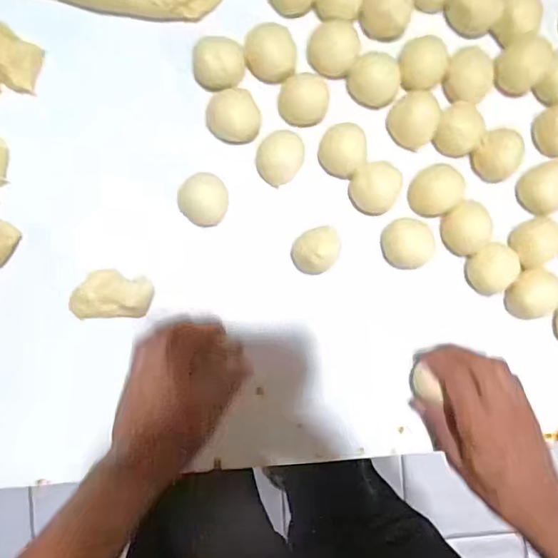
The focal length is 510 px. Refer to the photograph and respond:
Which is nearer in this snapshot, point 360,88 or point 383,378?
point 360,88

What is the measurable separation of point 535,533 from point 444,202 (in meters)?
0.279

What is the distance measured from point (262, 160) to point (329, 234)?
9.1 cm

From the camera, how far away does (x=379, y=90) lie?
458 mm

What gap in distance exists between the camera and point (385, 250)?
1.541 ft

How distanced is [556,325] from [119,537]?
425mm

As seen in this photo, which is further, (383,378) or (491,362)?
(383,378)

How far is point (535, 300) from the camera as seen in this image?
461 mm

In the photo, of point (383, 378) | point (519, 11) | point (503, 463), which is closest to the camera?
point (503, 463)

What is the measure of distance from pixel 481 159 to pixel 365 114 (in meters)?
0.114

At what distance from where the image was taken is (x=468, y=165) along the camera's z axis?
474 millimetres

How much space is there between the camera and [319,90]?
44.2 cm

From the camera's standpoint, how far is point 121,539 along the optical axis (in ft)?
1.235

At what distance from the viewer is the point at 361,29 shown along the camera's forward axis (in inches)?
18.08

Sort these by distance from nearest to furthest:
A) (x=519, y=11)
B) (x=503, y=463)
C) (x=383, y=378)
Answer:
(x=503, y=463)
(x=519, y=11)
(x=383, y=378)

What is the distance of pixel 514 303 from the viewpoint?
47.0cm

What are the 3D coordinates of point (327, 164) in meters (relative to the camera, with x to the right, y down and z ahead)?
(0.044, -0.105, 0.466)

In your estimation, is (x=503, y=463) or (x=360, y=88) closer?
(x=503, y=463)

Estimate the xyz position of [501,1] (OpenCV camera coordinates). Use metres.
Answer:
(0.201, -0.250, 0.456)

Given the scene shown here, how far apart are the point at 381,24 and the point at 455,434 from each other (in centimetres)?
36.8

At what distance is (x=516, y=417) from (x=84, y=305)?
383 mm

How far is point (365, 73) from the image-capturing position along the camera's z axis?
0.456 metres

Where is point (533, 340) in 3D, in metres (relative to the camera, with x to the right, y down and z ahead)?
(0.248, 0.059, 0.493)
